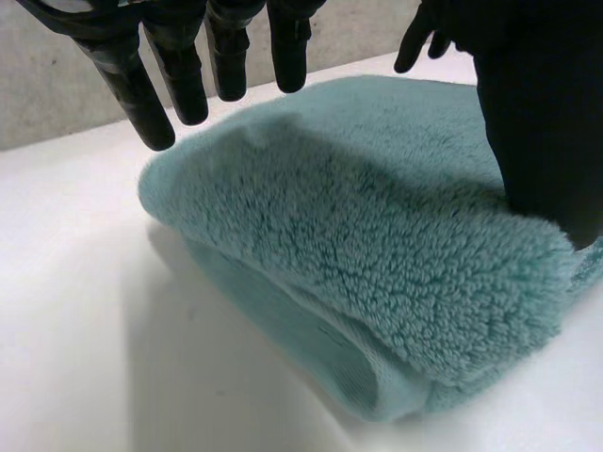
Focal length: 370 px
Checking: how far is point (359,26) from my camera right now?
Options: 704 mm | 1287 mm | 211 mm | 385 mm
704 mm
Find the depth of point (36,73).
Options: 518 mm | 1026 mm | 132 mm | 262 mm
518 mm
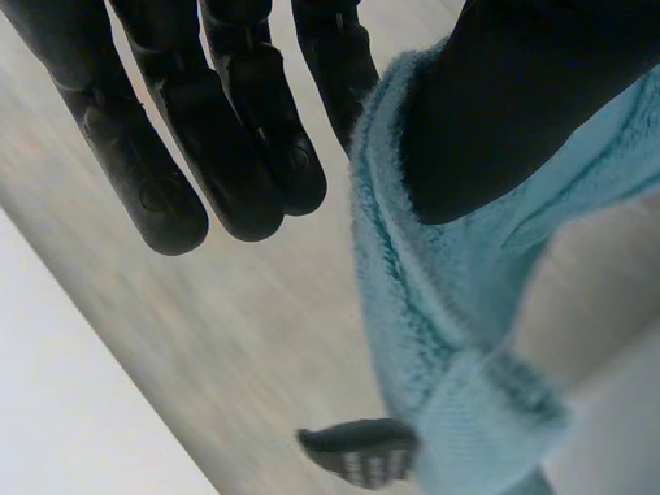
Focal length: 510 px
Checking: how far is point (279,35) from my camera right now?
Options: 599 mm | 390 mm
599 mm
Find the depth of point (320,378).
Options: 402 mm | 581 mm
581 mm
